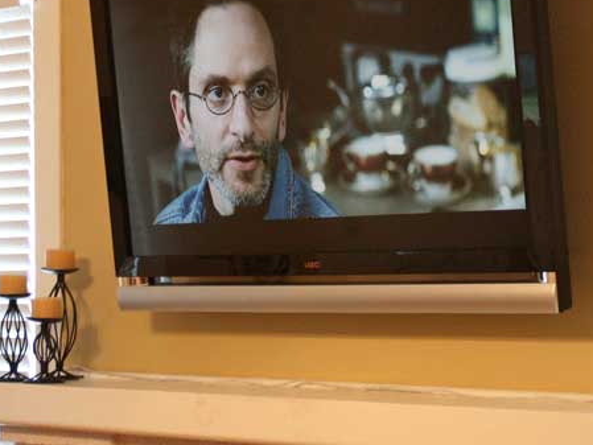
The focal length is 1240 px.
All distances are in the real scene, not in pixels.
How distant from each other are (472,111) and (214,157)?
76 centimetres

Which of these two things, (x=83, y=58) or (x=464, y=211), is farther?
(x=83, y=58)

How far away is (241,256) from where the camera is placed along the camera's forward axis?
10.7ft

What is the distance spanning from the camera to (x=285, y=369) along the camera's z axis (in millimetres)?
3325

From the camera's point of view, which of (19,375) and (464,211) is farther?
(19,375)

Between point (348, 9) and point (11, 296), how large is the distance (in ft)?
4.27

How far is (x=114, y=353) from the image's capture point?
369 cm

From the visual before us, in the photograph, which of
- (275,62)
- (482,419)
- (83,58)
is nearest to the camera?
(482,419)

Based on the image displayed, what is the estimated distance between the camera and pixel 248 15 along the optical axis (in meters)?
3.19

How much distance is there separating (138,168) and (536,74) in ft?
3.99

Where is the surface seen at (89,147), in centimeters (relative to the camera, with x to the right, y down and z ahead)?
(-62, -23, 376)

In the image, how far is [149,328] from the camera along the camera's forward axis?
3.61 meters

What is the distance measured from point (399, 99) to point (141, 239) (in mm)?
909

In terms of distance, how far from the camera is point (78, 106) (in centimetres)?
378

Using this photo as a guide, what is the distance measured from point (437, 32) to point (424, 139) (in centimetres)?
25

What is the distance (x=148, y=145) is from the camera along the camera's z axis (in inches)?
135

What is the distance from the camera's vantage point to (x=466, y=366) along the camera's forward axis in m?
3.02

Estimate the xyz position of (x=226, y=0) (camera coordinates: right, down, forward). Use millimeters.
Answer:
(-182, -578, 3234)

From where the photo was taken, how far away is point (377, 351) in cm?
316

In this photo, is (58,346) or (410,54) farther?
(58,346)

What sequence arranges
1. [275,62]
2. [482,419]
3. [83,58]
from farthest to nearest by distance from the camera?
[83,58], [275,62], [482,419]

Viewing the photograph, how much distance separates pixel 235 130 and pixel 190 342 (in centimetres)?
67

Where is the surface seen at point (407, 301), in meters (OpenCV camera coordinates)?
(0.27, 0.19, 2.98)
